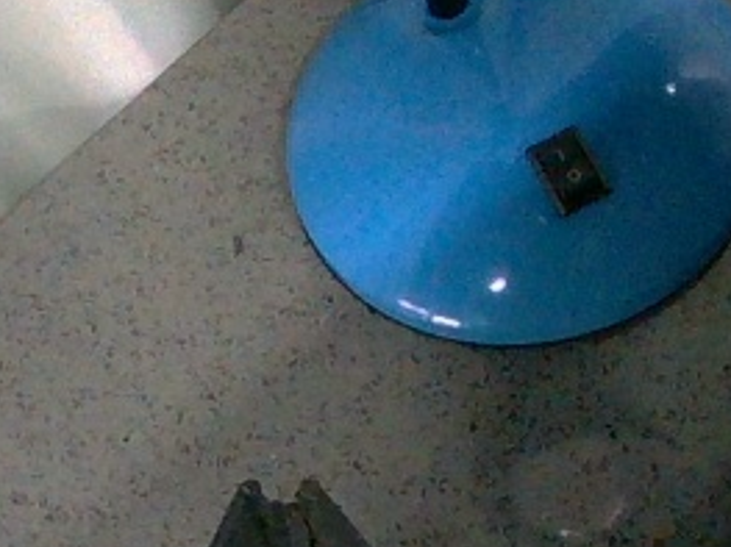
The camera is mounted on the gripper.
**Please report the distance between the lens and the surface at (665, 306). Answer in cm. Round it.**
33 cm

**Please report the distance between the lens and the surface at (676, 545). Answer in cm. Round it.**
30 cm

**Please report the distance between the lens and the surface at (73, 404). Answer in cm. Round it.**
35 cm

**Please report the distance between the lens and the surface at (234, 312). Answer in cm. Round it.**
35 cm

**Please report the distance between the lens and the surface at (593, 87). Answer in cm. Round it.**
33 cm

